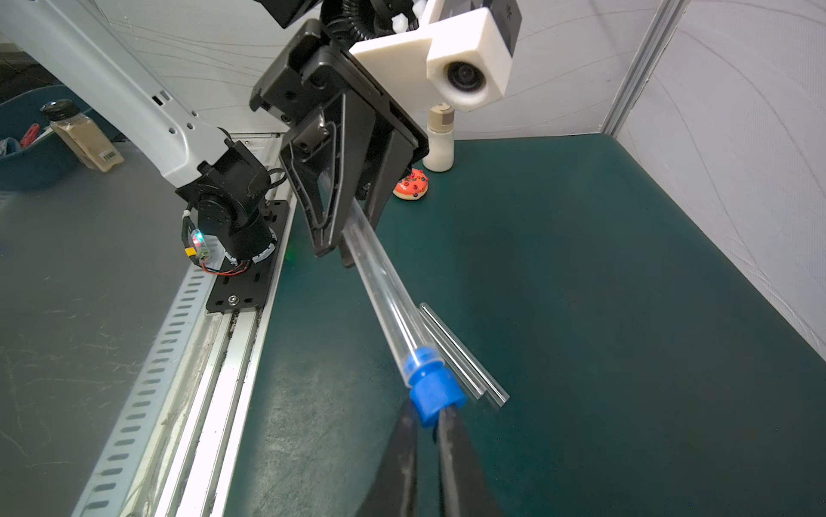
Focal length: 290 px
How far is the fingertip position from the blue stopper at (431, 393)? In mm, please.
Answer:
Approx. 11 millimetres.
